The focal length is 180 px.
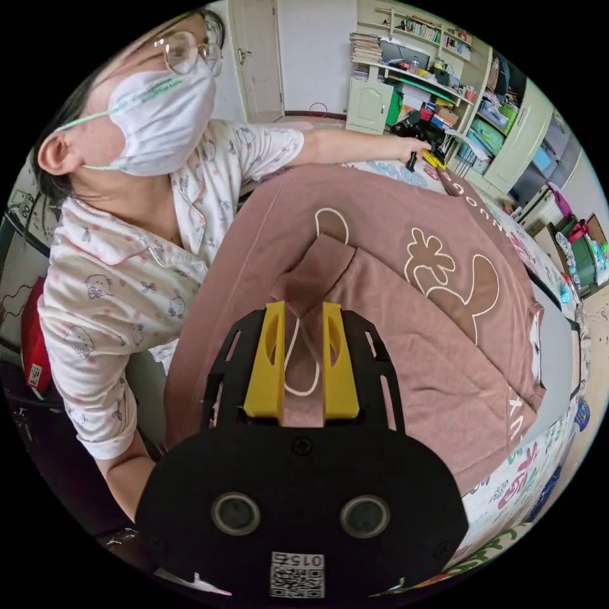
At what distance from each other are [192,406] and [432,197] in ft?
2.281

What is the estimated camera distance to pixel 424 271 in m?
0.283

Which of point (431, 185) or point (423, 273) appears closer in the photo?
point (423, 273)

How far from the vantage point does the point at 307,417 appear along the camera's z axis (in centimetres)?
21.6

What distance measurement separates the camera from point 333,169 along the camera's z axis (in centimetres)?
37.2

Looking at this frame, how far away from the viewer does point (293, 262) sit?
0.283m

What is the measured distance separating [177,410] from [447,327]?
46.6 cm

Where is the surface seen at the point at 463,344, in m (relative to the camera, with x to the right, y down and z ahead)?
(0.281, 0.063, 0.238)

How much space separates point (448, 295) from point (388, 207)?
224 mm

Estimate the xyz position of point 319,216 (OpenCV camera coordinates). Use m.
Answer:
(0.027, -0.179, 0.316)

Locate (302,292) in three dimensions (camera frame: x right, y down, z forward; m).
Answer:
(-0.005, -0.024, 0.269)

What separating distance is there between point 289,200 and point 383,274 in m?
0.241

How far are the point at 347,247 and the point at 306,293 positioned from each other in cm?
11.4

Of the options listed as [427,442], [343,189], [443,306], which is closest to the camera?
[427,442]

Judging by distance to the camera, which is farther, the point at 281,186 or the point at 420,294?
the point at 281,186

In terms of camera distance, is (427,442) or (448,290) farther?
(448,290)

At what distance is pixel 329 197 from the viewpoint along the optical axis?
1.099 feet

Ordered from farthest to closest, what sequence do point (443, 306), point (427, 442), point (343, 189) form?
point (343, 189)
point (443, 306)
point (427, 442)

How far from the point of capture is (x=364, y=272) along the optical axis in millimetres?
281

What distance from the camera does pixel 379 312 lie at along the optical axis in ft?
0.856

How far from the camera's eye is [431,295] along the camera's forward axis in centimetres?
26.8

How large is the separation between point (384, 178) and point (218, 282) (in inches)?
18.42

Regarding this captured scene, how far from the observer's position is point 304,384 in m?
0.231
